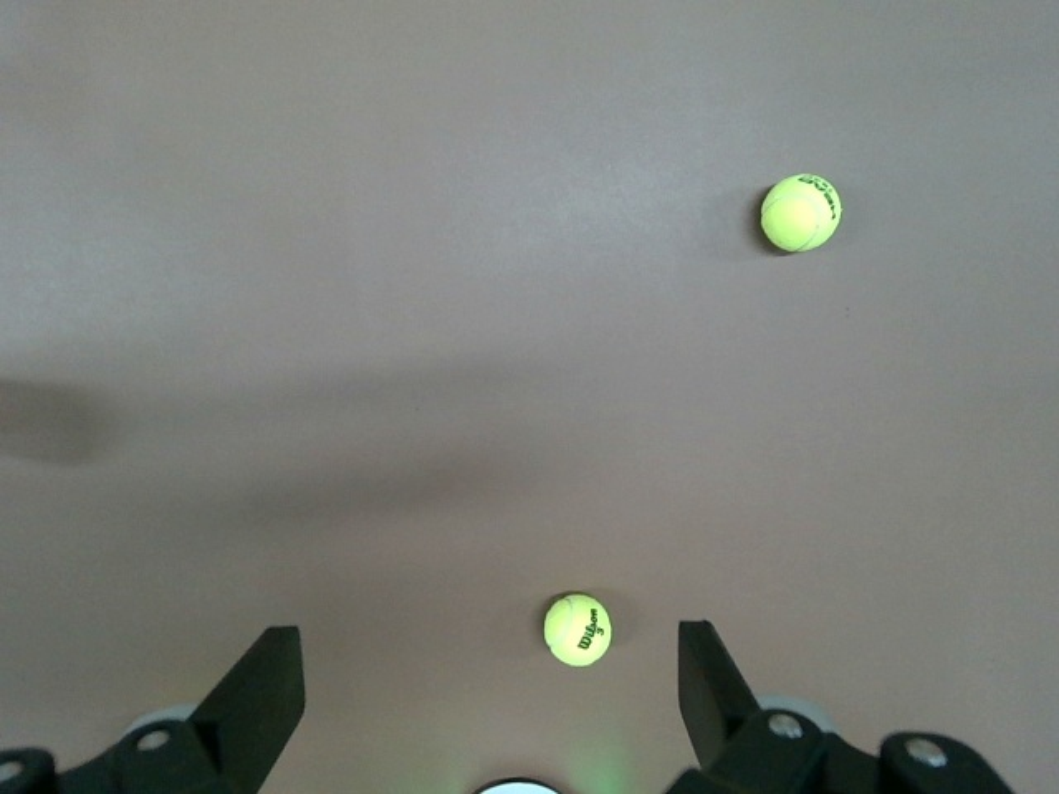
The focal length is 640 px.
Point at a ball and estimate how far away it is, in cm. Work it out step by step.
Location: (575, 627)
Opposite edges: (577, 593), (577, 667)
Apparent size = 667 - 593 = 74 px
Physical size ~ 7.3 cm
Depth = focal length * physical size / apparent size = 640 * 7.3 / 74 = 63.1 cm
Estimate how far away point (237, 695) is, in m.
0.12
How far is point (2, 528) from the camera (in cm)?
65.7
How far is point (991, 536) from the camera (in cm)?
67.1
